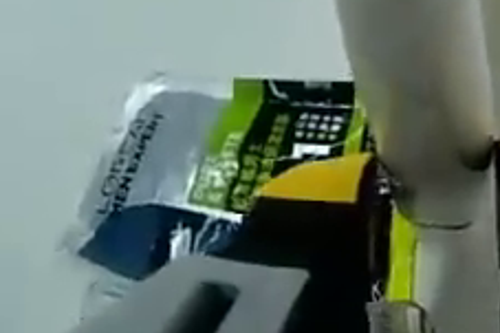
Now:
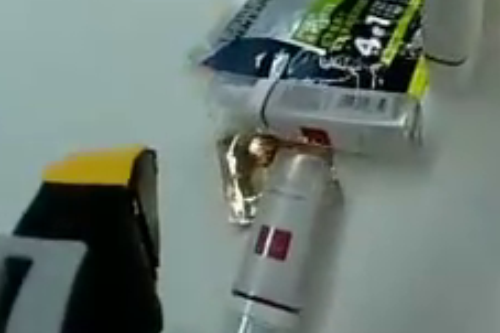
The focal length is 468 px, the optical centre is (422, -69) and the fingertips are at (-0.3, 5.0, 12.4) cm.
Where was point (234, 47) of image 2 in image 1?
[115, 223]
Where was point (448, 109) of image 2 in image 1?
[457, 292]
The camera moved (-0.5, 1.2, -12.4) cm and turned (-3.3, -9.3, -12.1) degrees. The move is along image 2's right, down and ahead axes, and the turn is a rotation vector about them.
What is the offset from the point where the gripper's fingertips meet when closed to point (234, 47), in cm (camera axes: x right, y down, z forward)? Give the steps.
Match in image 1: (115, 223)
Lens distortion: too large to triangulate
Depth by eye: about 29.4 cm
Right of the camera: about -12.8 cm
Down from the camera: about 7.9 cm
From the fingertips = (right, down, depth) - fingertips = (-12.8, 7.9, 29.4) - (-0.3, 5.0, 12.4) = (-12.5, 2.9, 17.0) cm
Between the fingers? no
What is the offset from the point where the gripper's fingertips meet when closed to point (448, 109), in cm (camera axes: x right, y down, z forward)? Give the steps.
Match in image 1: (457, 292)
Lens distortion: too large to triangulate
Depth by eye: about 25.9 cm
Right of the camera: about 1.5 cm
Down from the camera: about 10.4 cm
From the fingertips = (right, down, depth) - fingertips = (1.5, 10.4, 25.9) - (-0.3, 5.0, 12.4) = (1.8, 5.4, 13.5) cm
Between the fingers? no
